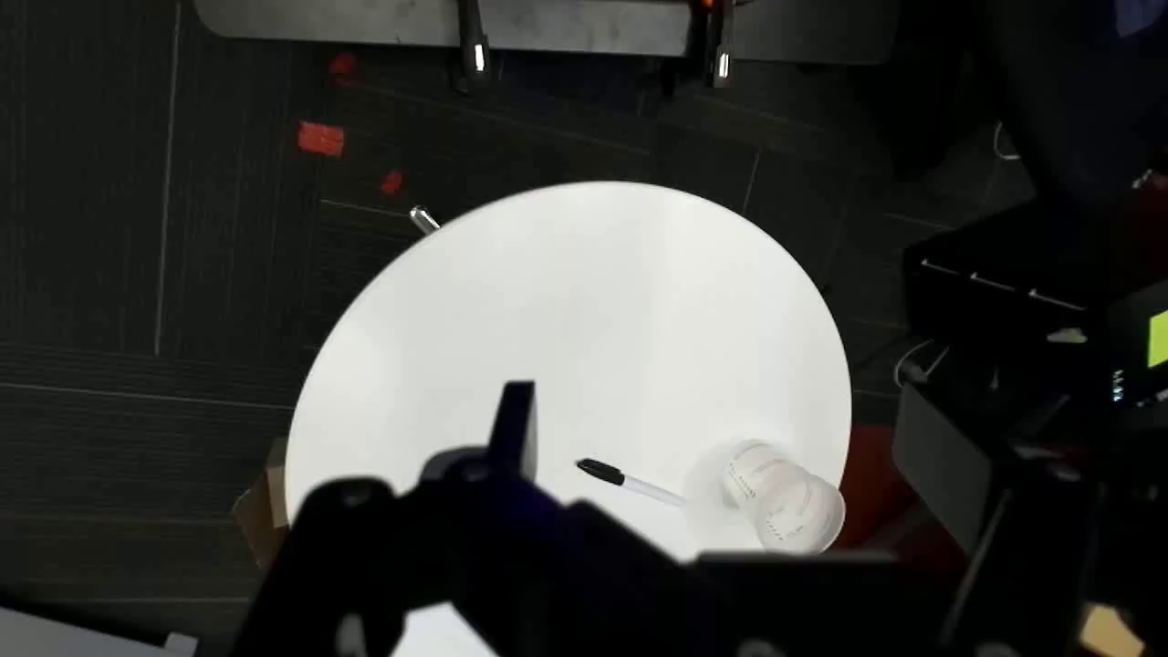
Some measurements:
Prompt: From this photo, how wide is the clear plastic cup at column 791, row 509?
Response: 7.8cm

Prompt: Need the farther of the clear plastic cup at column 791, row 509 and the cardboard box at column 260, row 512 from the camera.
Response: the cardboard box

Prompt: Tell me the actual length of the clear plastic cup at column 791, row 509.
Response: 12.7cm

